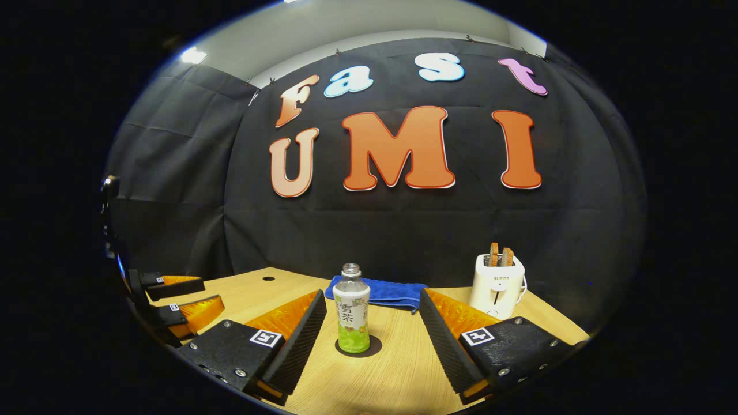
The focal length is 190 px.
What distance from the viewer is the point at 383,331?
0.35 metres

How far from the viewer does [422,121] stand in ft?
1.75

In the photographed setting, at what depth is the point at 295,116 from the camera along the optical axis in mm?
758

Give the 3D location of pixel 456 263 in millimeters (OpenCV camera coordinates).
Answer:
(279, 188, 532)

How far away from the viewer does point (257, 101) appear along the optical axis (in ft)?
3.14

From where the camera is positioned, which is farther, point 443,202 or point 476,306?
point 443,202

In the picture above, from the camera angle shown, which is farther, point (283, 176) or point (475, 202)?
point (283, 176)

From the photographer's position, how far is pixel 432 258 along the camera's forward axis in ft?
1.83

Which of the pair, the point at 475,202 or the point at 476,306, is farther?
the point at 475,202

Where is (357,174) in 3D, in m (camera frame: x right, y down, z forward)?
(-0.045, -0.147, 0.619)

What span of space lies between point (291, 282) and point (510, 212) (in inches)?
33.29

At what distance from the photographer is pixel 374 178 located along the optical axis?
0.60 m

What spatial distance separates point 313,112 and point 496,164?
30.97 inches

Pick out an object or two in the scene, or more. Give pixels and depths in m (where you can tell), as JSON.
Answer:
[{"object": "coaster", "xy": [373, 347], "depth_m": 0.283}, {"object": "white toaster", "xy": [497, 276], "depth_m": 0.303}, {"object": "bottle", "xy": [351, 311], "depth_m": 0.251}, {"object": "folded blue towel", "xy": [377, 293], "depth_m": 0.514}, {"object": "wooden table", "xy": [398, 369]}]

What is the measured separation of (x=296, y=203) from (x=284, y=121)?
1.707 ft

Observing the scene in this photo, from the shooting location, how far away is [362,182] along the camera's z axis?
0.61 meters

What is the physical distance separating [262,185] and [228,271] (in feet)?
2.14

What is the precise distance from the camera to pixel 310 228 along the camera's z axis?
709 mm
